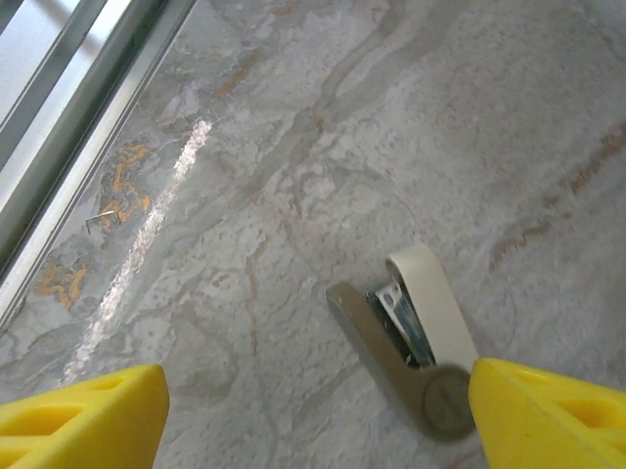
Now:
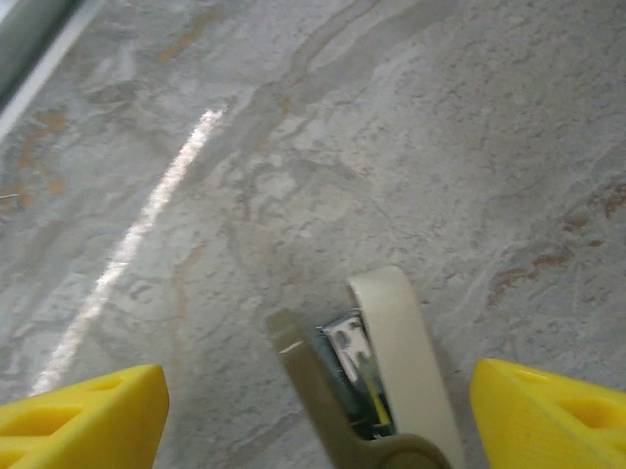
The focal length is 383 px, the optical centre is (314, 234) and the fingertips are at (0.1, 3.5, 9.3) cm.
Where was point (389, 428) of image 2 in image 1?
[429, 360]
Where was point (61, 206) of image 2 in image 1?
[151, 218]
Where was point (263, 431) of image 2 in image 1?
[328, 381]
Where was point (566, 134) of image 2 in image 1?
[539, 133]
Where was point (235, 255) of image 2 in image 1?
[292, 246]
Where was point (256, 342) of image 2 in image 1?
[316, 312]
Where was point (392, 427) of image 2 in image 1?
[431, 359]
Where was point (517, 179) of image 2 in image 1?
[504, 170]
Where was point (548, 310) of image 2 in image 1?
[536, 269]
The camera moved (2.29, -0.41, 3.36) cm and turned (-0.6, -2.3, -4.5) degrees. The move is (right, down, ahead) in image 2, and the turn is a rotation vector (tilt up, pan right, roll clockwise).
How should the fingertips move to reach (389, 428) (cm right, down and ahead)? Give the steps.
Match in image 1: (429, 360)
Lens distortion: small
Corrected for the turn = (429, 360) rotated by (0.6, 2.3, 4.5) degrees = (435, 366)
Parallax in y = 366 - 428 = -62 px
Pixels from centre = 366 - 234 = 132 px
Depth = (focal length * move down - pixels from centre * move ahead) / parallax = (383 * (-0.41) - 132 * 3.36) / (-62) = (-157.03 - 443.52) / (-62) = -600.55 / (-62) = 9.7 cm
Right of the camera = (x - centre x) * depth / focal length = (389 - 314) * 9.7 / 383 = 1.9 cm
Down from the camera = (y - centre y) * depth / focal length = (428 - 234) * 9.7 / 383 = 4.9 cm
From the fingertips = (right, down, depth) - fingertips = (1.9, 4.9, 9.7) - (0.1, 3.5, 9.3) = (1.8, 1.4, 0.4) cm
Between the fingers? maybe
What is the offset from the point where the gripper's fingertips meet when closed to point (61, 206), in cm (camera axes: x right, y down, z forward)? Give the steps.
Match in image 1: (151, 218)
Lens distortion: small
Corrected for the turn = (151, 218) rotated by (0.6, 2.3, 4.5) degrees = (171, 202)
Parallax in x = 171 - 61 = 110 px
Pixels from centre = 171 - 314 = -143 px
Depth = (focal length * move right - pixels from centre * move ahead) / parallax = (383 * 2.29 - (-143) * 3.36) / 110 = (877.07 - (-480.48)) / 110 = 1357.55 / 110 = 12.3 cm
Right of the camera = (x - centre x) * depth / focal length = (61 - 314) * 12.3 / 383 = -8.1 cm
Down from the camera = (y - centre y) * depth / focal length = (206 - 234) * 12.3 / 383 = -0.9 cm
From the fingertips = (right, down, depth) - fingertips = (-8.1, -0.9, 12.3) - (0.1, 3.5, 9.3) = (-8.2, -4.4, 3.0) cm
Between the fingers? no
